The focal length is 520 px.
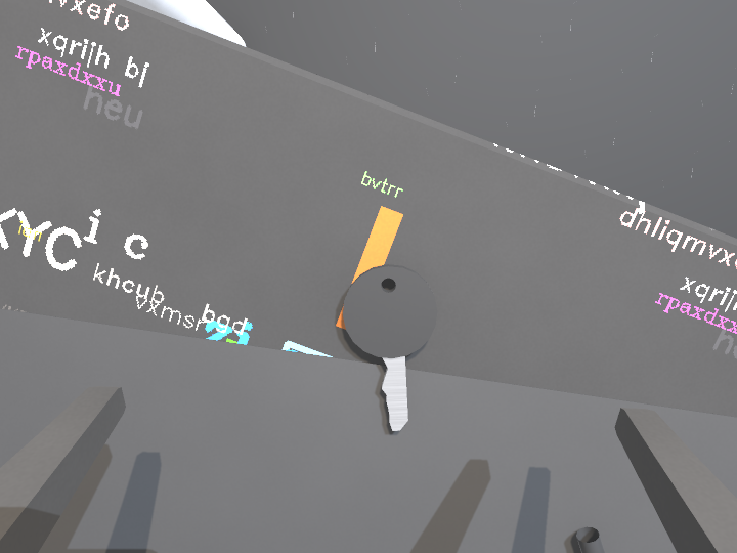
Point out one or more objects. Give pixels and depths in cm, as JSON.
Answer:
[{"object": "key", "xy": [391, 326], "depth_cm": 14.3}]

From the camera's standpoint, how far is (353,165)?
140 millimetres

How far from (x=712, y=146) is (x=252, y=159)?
106.9cm

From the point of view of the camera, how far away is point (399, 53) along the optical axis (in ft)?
3.104

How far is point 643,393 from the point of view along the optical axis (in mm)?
148

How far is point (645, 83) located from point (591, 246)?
0.972 meters

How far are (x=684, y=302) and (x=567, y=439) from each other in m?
0.050

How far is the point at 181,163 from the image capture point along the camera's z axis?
14.1 centimetres

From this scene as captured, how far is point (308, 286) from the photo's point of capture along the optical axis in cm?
14.6

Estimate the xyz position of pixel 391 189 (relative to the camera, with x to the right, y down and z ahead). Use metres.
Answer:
(0.006, -0.023, 0.141)

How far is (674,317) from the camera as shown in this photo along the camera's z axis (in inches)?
5.69

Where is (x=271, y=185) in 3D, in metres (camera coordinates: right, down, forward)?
(-0.026, -0.024, 0.142)

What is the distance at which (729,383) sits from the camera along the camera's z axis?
14.7 cm

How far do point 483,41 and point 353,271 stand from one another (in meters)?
0.921

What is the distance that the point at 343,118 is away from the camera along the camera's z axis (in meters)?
0.138
